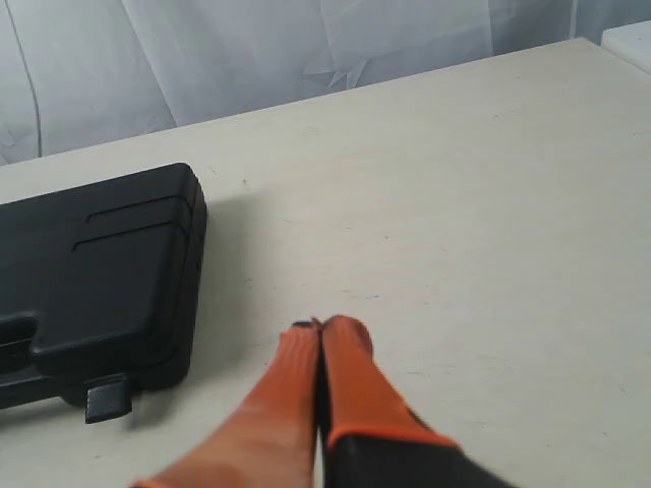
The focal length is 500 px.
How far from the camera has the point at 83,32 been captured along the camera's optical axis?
664mm

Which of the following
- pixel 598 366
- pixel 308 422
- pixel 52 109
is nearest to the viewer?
pixel 308 422

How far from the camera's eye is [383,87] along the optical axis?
633mm

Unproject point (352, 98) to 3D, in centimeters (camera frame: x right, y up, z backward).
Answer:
(3.6, 15.7, -63.0)

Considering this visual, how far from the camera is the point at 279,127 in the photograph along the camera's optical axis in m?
0.605

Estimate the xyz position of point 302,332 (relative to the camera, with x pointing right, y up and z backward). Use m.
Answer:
(-0.005, -0.023, -0.106)

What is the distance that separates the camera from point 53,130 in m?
0.750

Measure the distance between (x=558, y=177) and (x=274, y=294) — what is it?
25.4 centimetres

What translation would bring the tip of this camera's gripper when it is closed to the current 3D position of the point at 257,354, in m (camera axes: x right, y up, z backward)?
(-0.044, -0.056, -0.215)

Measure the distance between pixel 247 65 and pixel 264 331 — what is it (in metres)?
0.464

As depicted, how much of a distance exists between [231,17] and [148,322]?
485mm

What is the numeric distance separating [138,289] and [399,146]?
29.6 centimetres

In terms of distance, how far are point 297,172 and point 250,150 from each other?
87 millimetres

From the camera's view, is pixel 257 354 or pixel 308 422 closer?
pixel 308 422

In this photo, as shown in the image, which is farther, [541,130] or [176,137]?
[176,137]

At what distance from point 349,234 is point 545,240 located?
0.487 feet

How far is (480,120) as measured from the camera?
52.0 centimetres

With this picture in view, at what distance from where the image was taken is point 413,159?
1.603 ft

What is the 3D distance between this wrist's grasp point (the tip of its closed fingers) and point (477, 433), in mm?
182

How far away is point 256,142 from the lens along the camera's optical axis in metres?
0.586

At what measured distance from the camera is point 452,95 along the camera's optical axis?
57.9cm

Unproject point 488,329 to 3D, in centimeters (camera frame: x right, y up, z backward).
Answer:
(10.2, -6.7, -31.3)

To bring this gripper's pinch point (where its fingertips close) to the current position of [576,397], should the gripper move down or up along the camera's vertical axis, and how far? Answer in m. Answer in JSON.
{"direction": "down", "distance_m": 0.061}

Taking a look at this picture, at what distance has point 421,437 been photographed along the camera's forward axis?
72 millimetres

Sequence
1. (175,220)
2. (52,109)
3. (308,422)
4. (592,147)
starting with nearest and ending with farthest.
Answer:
(308,422)
(175,220)
(592,147)
(52,109)

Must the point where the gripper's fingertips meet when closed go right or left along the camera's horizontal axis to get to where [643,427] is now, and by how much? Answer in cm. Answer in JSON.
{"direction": "right", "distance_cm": 15.8}

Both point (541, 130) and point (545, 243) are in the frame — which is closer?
point (545, 243)
